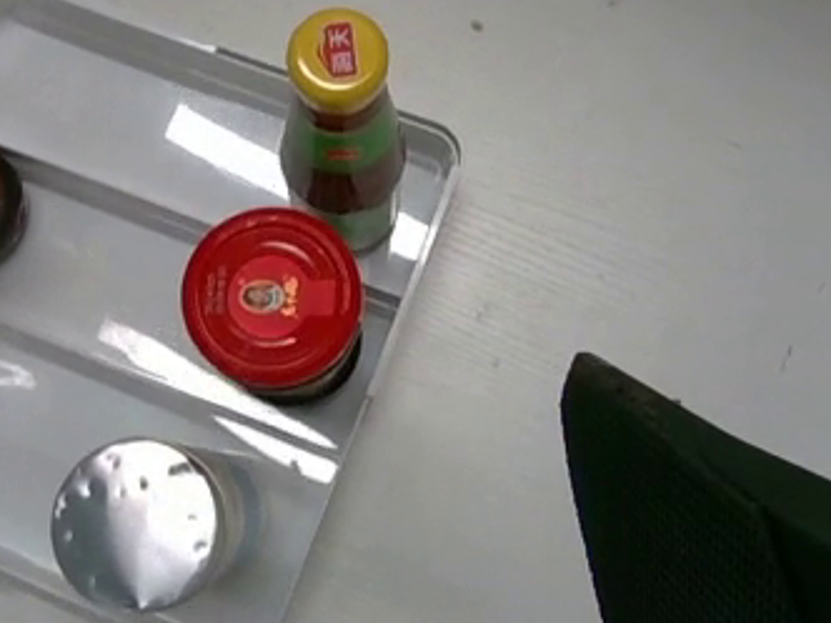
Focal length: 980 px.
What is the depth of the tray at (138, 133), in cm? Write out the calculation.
Real size ≈ 28.3 cm
Edge pixels: (3, 585), (210, 48)
Size in the image = √((210 − 3)² + (585 − 48)²) = 576 px
Distance from the camera = focal length × real size ÷ size in the image = 980 × 28.3 ÷ 576 = 48.1 cm
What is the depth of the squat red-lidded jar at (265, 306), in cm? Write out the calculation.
Real size ≈ 6.4 cm
Edge pixels: (183, 306), (361, 306)
Size in the image = 361 − 183 = 178 px
Distance from the camera = focal length × real size ÷ size in the image = 980 × 6.4 ÷ 178 = 35.2 cm
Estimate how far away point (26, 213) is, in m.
0.51
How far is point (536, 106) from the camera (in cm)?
51.3
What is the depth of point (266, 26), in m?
0.53
